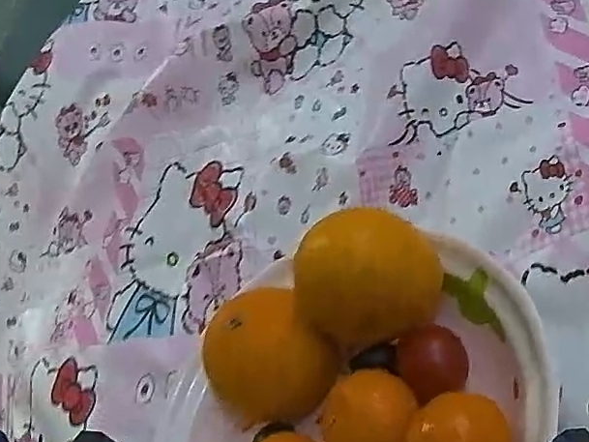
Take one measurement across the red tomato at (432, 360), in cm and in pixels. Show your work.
True span ≈ 2.9 cm
Edges: (399, 374), (464, 349)
Span in the image = √((464 - 399)² + (374 - 349)²) = 70 px
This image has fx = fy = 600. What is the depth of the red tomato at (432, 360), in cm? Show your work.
Distance = focal length × true span / span in the image = 600 × 2.9 / 70 = 24.9 cm
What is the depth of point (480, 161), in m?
0.28
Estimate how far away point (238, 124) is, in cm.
40.5
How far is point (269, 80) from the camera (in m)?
0.41
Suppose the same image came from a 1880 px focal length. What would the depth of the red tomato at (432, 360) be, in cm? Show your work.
Distance = focal length × true span / span in the image = 1880 × 2.9 / 70 = 77.9 cm
